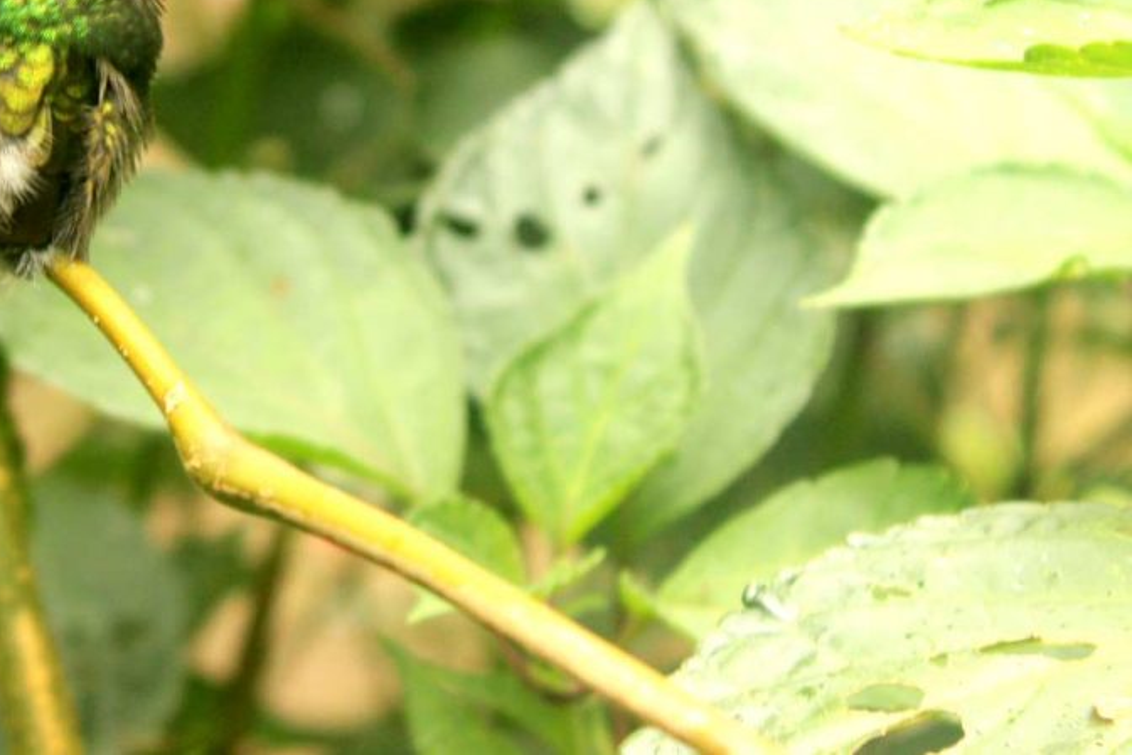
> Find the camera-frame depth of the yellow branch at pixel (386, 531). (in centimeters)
Its depth is about 28.9 centimeters.
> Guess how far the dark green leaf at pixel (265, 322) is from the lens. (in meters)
Looks like 0.395 meters.
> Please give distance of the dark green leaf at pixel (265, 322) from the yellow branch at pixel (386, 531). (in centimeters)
Estimated: 10.7 centimeters.
